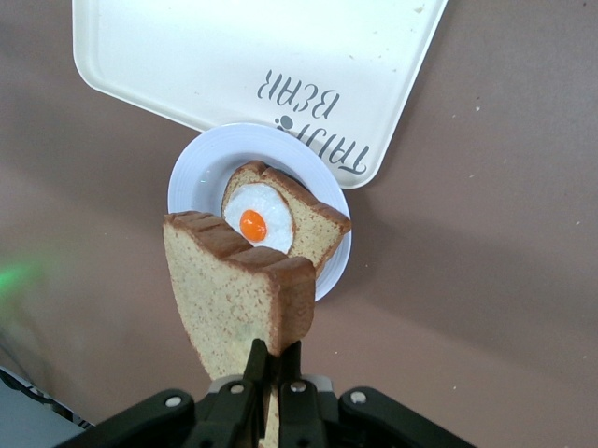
Let me know the depth of the slice at pixel (238, 294). Tell me briefly. That's 5.9 inches.
Give the 3D distance separating the slice at pixel (238, 294) and point (505, 193). Tell me briefly. The distance is about 11.2 inches.
Depth difference? point (149, 287) vs. point (245, 80). Tell me briefly. About 6.6 inches further away.
What's the straight distance from point (415, 216) over to point (184, 331)? Tell me briefly. ~15.2 inches
Is point (458, 304) further back in the scene than point (184, 331)? No.
If I'm looking through this camera, how far away is point (505, 193)? Tell me briefly. Roughly 13.0 inches from the viewpoint.
